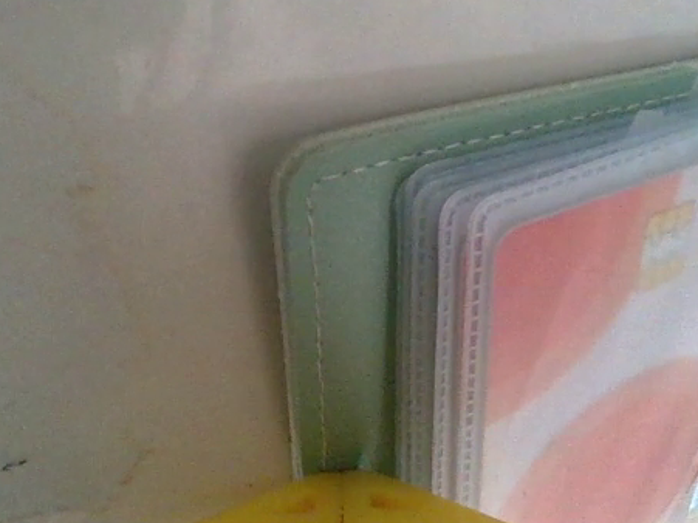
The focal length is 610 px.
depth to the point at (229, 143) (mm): 61
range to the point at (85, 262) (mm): 60
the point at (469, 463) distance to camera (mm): 88
